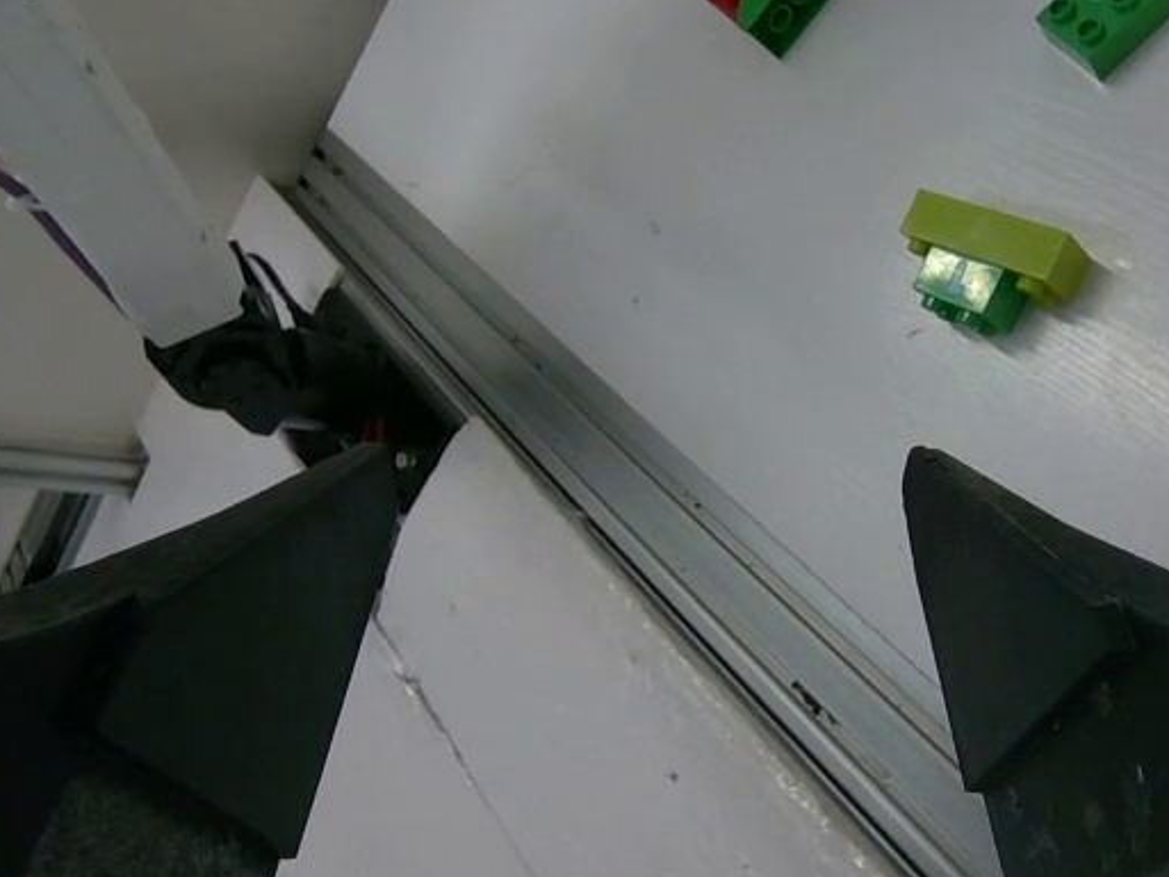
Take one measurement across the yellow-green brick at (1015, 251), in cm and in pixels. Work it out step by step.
Physical size ≈ 6.8 cm
Edge pixels: (910, 212), (1082, 277)
Apparent size = √((1082 − 910)² + (277 − 212)²) = 184 px
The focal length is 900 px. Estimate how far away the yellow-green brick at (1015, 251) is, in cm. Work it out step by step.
Distance = focal length × physical size ÷ apparent size = 900 × 6.8 ÷ 184 = 33.3 cm
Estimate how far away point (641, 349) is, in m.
0.469
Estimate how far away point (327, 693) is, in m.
0.123
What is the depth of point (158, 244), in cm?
43.1
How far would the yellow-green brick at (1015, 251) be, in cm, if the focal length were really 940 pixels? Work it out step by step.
Distance = focal length × physical size ÷ apparent size = 940 × 6.8 ÷ 184 = 34.7 cm
